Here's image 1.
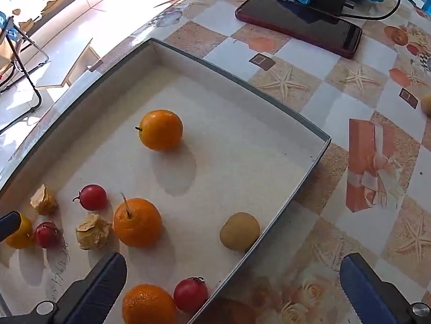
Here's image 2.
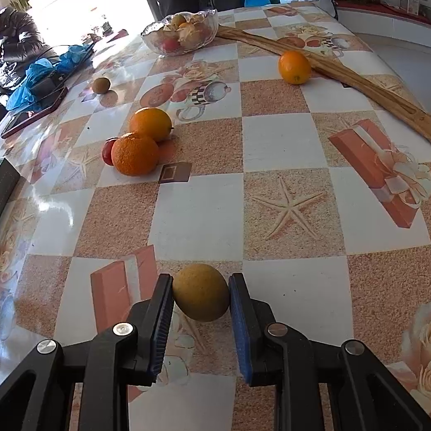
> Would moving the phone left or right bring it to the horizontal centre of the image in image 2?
right
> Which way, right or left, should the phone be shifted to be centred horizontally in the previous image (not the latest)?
left
